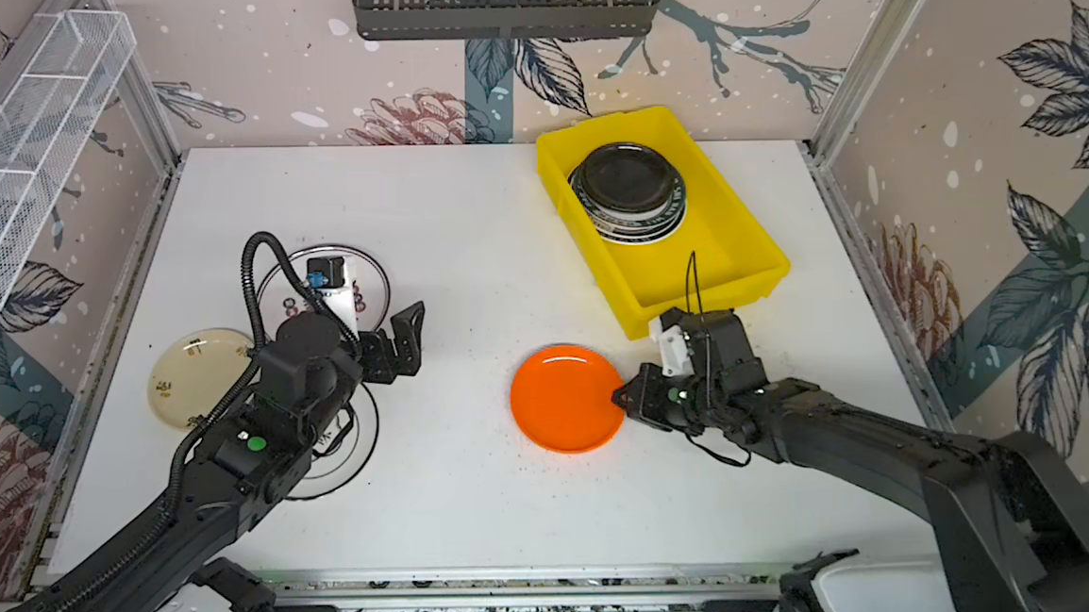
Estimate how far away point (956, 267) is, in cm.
94.7
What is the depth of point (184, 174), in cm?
123.7
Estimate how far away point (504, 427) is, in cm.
91.2
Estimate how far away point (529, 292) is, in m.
1.052
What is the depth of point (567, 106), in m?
1.243
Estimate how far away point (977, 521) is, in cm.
44.0
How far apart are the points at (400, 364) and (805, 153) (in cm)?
92.7
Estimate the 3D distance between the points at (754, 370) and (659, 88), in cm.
61.9
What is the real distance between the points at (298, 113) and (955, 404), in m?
1.113
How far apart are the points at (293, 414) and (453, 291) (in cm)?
47.7
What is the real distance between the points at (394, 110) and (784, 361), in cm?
75.0
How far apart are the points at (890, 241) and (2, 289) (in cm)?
121.3
